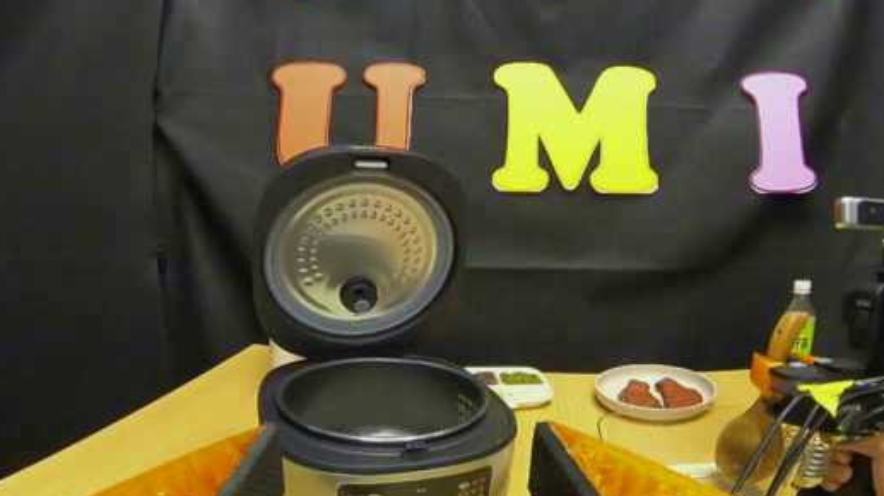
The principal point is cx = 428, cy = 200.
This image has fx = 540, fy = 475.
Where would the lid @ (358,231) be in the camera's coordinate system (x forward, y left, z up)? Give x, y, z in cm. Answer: (52.1, 6.4, -4.0)
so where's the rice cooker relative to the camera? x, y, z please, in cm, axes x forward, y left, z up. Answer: (49.7, 5.0, -22.6)
